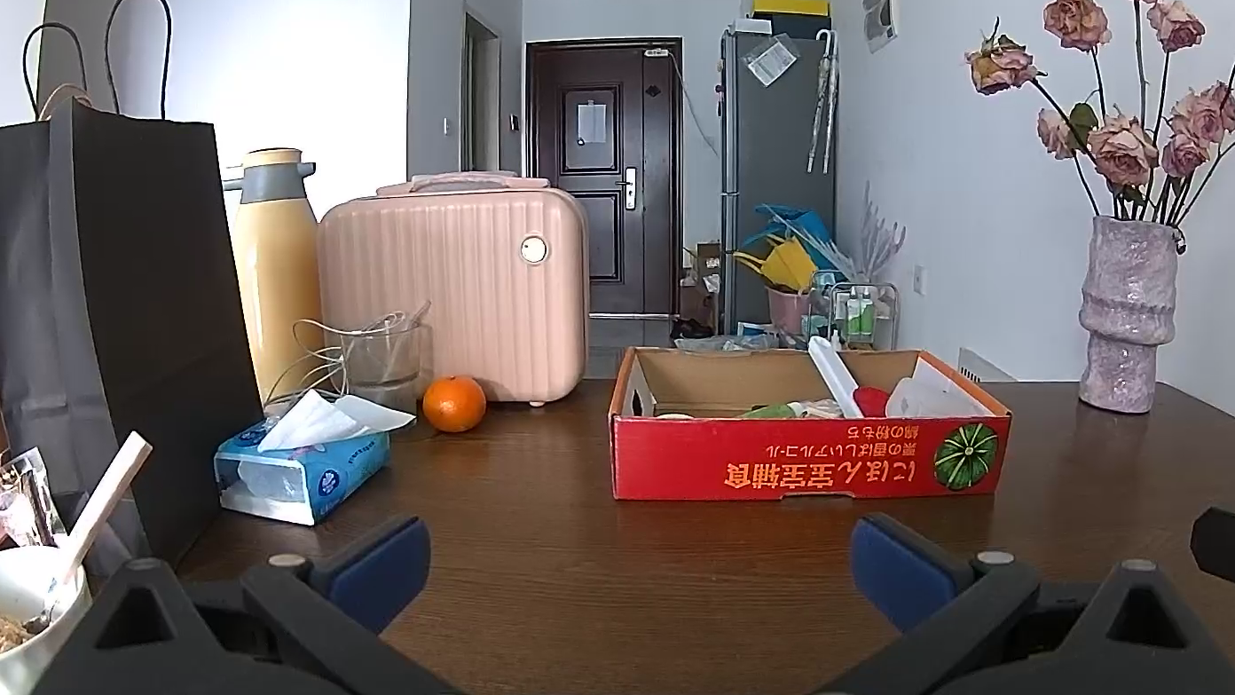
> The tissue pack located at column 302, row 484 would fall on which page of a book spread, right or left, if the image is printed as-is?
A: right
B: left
B
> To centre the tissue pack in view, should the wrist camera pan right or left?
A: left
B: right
A
